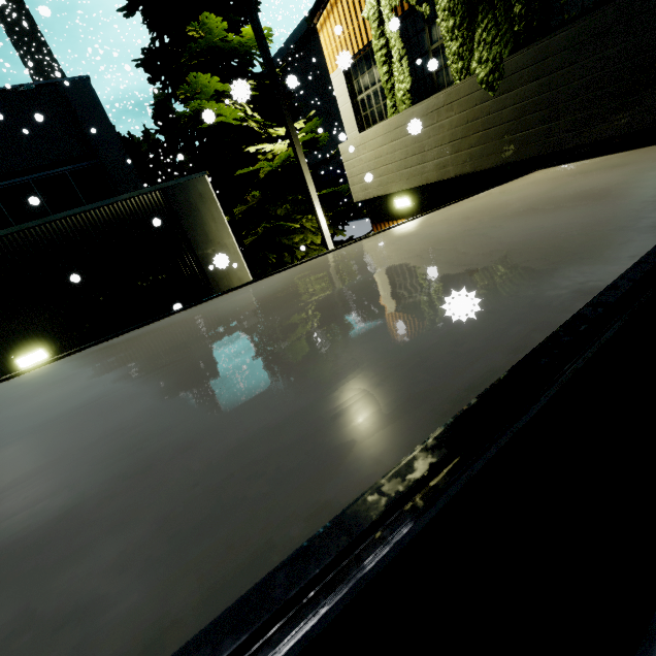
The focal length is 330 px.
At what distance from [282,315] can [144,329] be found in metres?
1.34

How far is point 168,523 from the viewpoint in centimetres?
71

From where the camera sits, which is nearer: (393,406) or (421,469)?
(421,469)

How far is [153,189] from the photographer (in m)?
6.58

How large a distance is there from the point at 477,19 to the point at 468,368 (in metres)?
6.84

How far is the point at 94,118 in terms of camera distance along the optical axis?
12067 mm

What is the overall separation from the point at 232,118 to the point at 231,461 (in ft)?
33.5

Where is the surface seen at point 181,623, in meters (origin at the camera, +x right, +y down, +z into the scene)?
(-0.23, 0.46, 0.52)

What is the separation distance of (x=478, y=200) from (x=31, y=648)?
15.6 ft

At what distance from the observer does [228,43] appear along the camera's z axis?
8879 millimetres

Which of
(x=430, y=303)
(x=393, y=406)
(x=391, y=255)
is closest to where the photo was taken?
(x=393, y=406)

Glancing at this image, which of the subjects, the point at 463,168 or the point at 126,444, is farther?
the point at 463,168

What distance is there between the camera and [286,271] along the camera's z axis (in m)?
3.20

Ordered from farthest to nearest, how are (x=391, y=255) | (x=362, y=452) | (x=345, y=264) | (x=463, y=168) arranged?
1. (x=463, y=168)
2. (x=345, y=264)
3. (x=391, y=255)
4. (x=362, y=452)

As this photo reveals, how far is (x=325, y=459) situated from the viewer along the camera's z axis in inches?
29.8

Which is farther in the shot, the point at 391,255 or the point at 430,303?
the point at 391,255

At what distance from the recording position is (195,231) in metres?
7.17

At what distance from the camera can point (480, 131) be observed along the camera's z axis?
5.86 m

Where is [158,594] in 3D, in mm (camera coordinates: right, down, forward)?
(-294, 462, 571)

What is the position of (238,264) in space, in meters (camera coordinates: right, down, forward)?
(-2.10, -1.49, 7.80)

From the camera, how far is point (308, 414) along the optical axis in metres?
0.94

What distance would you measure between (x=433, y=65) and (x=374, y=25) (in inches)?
139

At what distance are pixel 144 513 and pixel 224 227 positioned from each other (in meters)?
7.49
